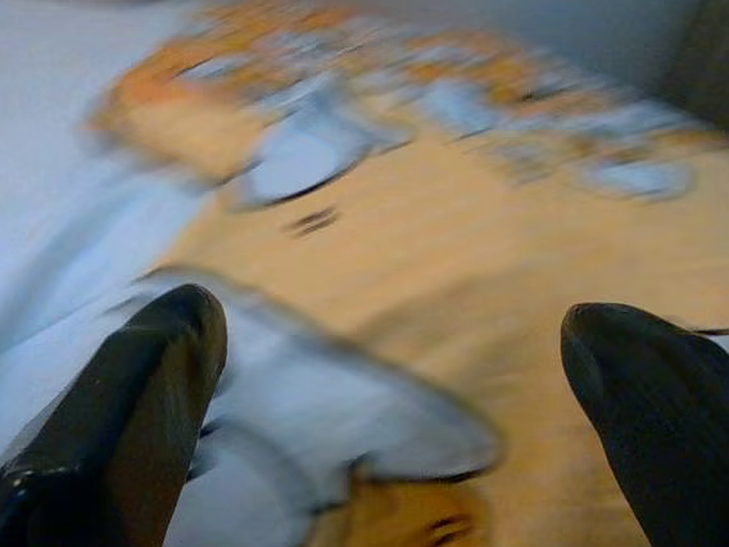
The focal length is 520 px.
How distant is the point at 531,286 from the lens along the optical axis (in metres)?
0.325

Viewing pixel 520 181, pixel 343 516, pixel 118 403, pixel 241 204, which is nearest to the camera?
pixel 118 403

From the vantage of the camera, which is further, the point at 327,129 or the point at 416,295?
the point at 327,129

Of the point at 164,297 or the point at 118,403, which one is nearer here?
the point at 118,403

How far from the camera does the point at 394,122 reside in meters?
0.461

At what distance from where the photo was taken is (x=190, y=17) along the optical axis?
0.961m

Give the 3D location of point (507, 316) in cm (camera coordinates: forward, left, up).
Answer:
(31.6, -8.5, -2.6)

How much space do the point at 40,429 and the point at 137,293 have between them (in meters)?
0.295

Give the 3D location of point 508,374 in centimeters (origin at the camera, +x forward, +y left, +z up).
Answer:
(31.3, -8.5, -6.0)

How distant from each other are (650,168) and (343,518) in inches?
20.79

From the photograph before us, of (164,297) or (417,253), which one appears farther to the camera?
(417,253)

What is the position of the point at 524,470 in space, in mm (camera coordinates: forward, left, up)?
(315, -95, -118)

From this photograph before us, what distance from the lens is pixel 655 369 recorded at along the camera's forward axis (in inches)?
3.02

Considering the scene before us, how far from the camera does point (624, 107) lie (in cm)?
84.4

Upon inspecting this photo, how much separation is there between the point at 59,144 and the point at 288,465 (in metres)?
0.384

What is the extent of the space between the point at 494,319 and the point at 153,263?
9.15 inches

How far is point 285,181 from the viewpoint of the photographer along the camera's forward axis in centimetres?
38.6

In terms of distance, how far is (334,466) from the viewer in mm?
294

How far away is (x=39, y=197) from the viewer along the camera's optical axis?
1.329 ft

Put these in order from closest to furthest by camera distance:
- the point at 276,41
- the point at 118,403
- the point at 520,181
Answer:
the point at 118,403
the point at 520,181
the point at 276,41

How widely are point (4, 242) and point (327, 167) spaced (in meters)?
0.233

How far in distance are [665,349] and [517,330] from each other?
24.4 cm

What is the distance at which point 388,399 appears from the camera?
301 millimetres
